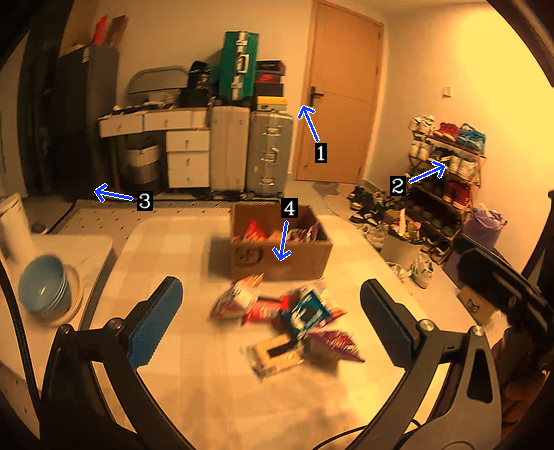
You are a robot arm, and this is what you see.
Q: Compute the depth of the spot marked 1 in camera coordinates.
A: 2.28 m
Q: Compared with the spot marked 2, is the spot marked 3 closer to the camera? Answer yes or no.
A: no
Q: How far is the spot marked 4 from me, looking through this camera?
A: 0.43 m
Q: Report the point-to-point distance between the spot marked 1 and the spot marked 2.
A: 1.71 m
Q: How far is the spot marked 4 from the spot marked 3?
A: 2.11 m
